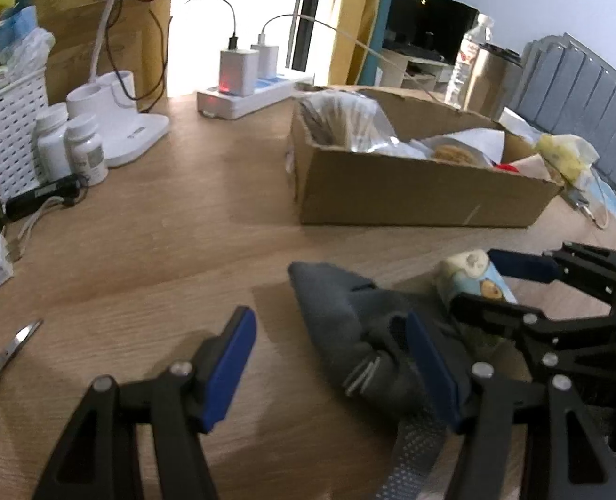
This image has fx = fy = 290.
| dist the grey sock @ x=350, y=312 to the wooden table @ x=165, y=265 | 117mm. |
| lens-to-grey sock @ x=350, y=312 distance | 135mm. |
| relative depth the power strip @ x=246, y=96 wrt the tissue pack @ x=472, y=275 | 155mm. |
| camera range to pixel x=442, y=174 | 174mm. |
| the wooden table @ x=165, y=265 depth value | 168mm. |
